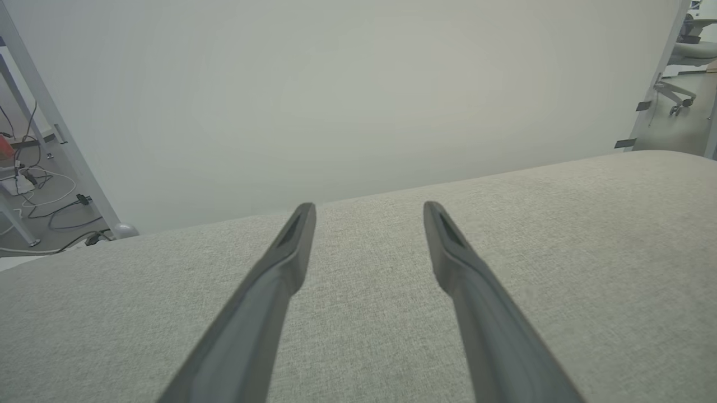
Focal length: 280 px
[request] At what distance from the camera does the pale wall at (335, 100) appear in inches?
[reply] 19.0 in
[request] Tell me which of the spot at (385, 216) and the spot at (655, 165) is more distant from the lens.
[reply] the spot at (655, 165)
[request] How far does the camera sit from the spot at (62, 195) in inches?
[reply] 48.9 in
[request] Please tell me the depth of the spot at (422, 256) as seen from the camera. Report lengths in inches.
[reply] 9.4 in
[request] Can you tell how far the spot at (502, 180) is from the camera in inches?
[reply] 14.9 in
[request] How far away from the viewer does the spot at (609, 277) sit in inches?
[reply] 8.0 in
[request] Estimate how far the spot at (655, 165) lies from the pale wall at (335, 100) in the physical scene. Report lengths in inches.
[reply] 19.9 in
